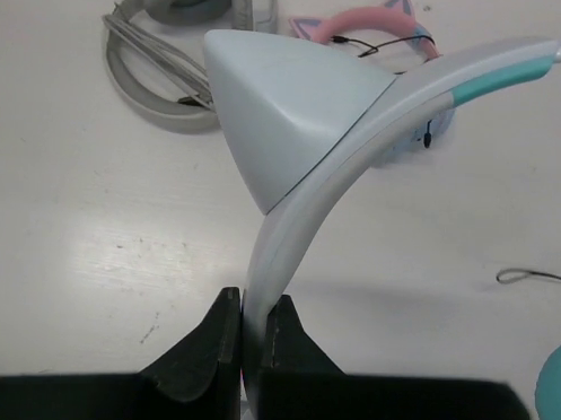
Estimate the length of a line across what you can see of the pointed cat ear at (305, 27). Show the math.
Actual span: about 3.4 cm
Edges: (289, 23), (316, 30)
Span in pixels = sqrt((316 - 289)^2 + (30 - 23)^2) = 28 px
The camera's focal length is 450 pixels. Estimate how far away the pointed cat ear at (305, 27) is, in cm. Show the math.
Depth = focal length * actual span / span in pixels = 450 * 3.4 / 28 = 54.6 cm
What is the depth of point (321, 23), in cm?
56.2
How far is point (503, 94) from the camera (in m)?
0.615
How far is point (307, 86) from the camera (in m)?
0.111
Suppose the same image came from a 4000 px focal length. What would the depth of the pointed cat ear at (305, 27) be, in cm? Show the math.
Depth = focal length * actual span / span in pixels = 4000 * 3.4 / 28 = 485.7 cm
